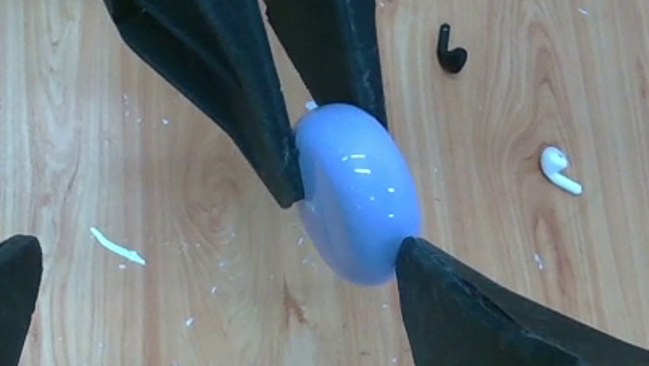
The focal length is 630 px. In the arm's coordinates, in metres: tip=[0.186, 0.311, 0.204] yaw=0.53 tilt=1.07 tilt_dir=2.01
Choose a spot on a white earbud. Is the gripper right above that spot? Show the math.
White earbud: pixel (554, 160)
Where the gripper would land: (174, 278)
Offset right in the image: about 0.222 m
Offset up in the image: about 0.070 m
Image right, in the arm's axes = (cos(yaw), sin(yaw)) = (cos(0.53), sin(0.53)) = (0.863, 0.506)
Image up, in the arm's axes = (-sin(yaw), cos(yaw)) = (-0.506, 0.863)
Move = offset right * image right + offset up * image up = 0.222 * (0.863, 0.506) + 0.070 * (-0.506, 0.863) = (0.156, 0.173) m
New position = tip + move = (0.186, 0.311) + (0.156, 0.173) = (0.342, 0.484) m
Length of the move = sqrt(0.156^2 + 0.173^2) = 0.233 m
Lined up (within 0.02 m)? 0.233 >= 0.02, so no
